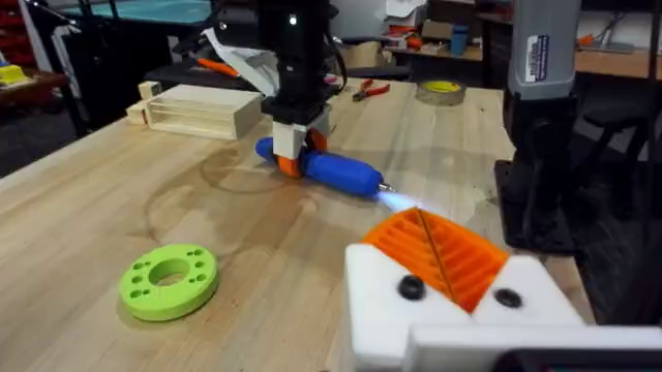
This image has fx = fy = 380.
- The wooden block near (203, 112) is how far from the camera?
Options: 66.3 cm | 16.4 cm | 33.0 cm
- 66.3 cm
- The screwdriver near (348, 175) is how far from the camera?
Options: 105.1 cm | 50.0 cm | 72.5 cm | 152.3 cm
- 50.0 cm
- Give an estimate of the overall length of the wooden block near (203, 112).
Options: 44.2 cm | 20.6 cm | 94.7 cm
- 20.6 cm
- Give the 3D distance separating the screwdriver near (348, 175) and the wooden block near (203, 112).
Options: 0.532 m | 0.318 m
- 0.318 m
